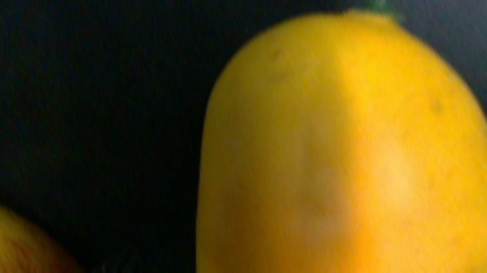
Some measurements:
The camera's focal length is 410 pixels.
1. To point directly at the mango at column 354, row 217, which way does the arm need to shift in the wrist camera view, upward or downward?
Up, toward the mango at column 354, row 217.
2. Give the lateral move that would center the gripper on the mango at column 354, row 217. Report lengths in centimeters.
0.4 cm right, more or less.
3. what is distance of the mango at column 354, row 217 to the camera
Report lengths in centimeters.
Maybe 6.0 cm.
